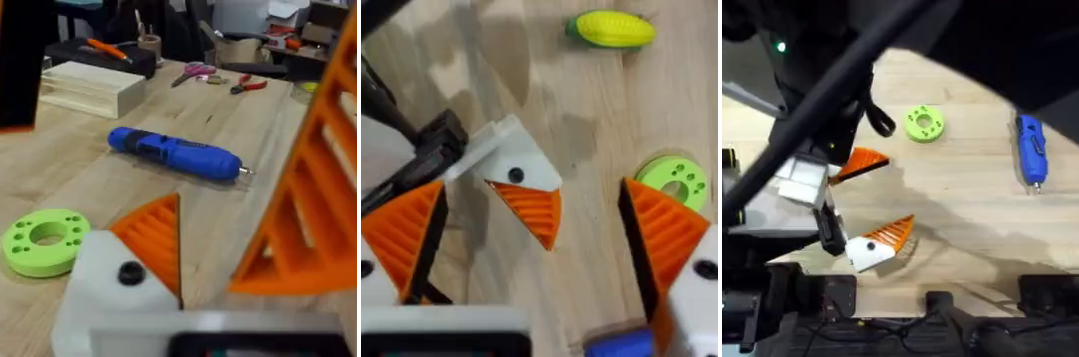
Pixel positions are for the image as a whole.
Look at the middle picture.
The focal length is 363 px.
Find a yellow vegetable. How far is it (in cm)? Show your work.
Location: (614, 28)
Edge pixels: (565, 26), (655, 32)
Size in pixels = √((655 − 565)² + (32 − 26)²) = 90 px
Real size ≈ 9.0 cm
Depth = focal length × real size ÷ size in pixels = 363 × 9.0 ÷ 90 = 36.3 cm
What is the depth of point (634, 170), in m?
0.435
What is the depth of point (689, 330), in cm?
9.2
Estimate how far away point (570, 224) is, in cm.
45.3
